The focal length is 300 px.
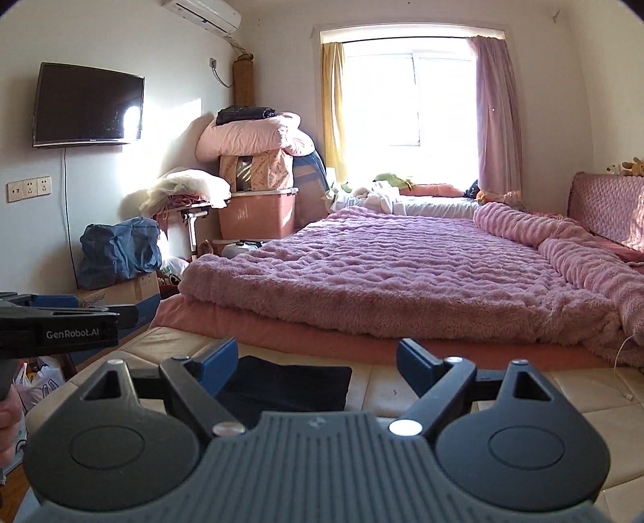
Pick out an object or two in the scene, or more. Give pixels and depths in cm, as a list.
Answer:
- pants [290,386]: 47.1 cm

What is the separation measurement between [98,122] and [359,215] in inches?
70.27

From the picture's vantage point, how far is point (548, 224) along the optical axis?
3.766 ft

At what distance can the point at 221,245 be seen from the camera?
78.39 inches

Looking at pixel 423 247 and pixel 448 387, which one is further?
pixel 423 247

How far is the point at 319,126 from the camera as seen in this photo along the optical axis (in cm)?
233.0

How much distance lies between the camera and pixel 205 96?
6.421 feet

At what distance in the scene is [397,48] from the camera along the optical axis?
2.100m

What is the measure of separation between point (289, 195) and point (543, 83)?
7.884 feet

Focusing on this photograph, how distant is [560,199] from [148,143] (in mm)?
3106

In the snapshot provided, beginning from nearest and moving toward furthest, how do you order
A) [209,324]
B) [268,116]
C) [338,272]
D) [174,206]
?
[209,324] → [338,272] → [174,206] → [268,116]

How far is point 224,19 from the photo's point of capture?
1704 mm

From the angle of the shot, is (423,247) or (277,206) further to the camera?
(277,206)

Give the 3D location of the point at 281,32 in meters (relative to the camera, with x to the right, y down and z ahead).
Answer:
(-0.355, -2.207, 2.126)

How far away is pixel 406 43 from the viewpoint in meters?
2.036

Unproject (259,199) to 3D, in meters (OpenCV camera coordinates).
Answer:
(-0.425, -0.500, 2.063)

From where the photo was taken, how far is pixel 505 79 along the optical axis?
1.709 m

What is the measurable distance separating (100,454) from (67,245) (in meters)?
1.591
